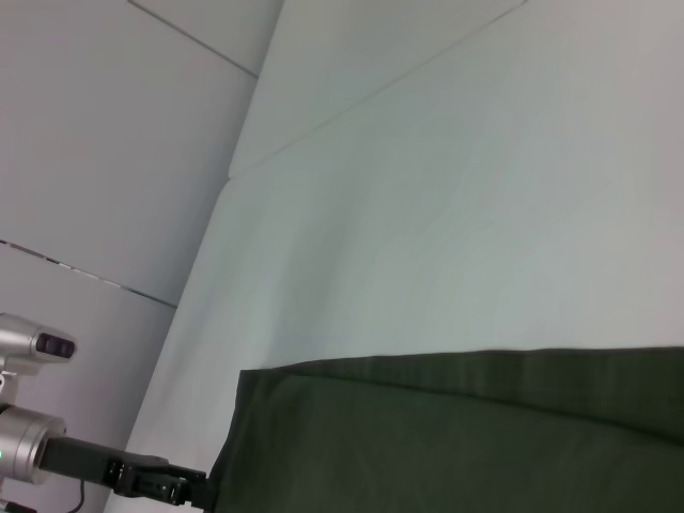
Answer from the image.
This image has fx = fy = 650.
* **distance camera to the spot at [307, 208]:** 69.3 centimeters
* **nearer the camera, the spot at [244, 461] or the spot at [408, 333]:** the spot at [408, 333]
* **sensor-to-spot at [166, 105] distance:** 102.6 centimeters
* **further back: the spot at [604, 118] or the spot at [312, 363]:** the spot at [312, 363]
* **the spot at [498, 477] distance to camera:** 32.6 centimeters
* **Euclidean distance the spot at [408, 333] to the spot at [312, 363]:** 10.1 centimeters
